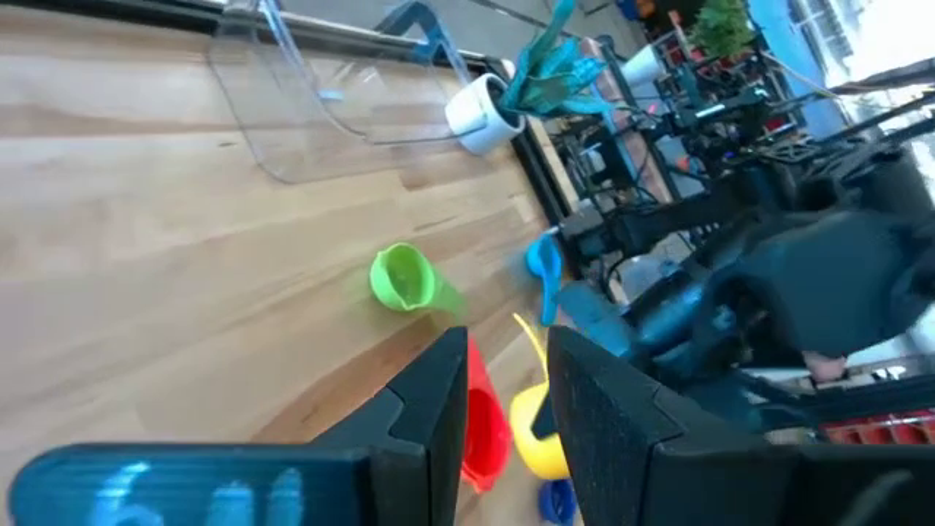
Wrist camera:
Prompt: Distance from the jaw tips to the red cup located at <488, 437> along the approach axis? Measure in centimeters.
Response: 26 cm.

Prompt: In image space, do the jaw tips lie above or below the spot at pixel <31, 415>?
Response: Above.

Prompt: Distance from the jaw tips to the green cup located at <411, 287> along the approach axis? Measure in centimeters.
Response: 35 cm.

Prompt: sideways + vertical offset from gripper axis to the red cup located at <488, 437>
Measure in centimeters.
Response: Right 1 cm, down 25 cm.

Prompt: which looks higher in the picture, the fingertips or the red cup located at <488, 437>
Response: The fingertips.

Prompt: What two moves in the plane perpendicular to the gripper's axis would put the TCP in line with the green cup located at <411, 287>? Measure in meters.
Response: Left 0.07 m, down 0.13 m.

